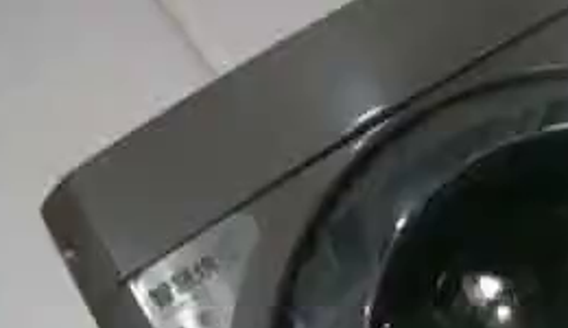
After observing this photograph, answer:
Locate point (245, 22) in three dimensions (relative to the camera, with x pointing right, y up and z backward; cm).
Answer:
(-10.1, 36.1, -190.3)

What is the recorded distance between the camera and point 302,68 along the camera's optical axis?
0.711 m

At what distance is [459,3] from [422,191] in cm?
21.2

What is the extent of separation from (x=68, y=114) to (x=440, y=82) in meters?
1.301

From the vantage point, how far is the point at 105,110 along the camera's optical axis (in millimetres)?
1794

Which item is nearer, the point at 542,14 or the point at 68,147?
the point at 542,14

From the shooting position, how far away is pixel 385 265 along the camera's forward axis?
59.5cm

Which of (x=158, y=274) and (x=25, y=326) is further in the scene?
(x=25, y=326)

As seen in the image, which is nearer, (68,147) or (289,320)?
(289,320)

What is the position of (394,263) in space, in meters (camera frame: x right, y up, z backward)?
(0.092, -0.084, -0.604)

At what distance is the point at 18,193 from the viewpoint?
1688 millimetres

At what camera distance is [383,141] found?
65.9cm

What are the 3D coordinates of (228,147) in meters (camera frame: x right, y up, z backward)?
(-0.053, 0.014, -0.680)

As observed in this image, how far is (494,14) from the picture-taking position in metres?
0.716

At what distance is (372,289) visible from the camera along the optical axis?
58.4 cm

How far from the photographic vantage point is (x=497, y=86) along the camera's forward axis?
665 mm

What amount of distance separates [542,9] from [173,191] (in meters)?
0.392

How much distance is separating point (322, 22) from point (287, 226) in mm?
217

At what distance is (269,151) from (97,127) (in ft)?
3.891

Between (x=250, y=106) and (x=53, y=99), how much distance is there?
4.121ft

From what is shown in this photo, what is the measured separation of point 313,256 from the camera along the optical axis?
623 millimetres
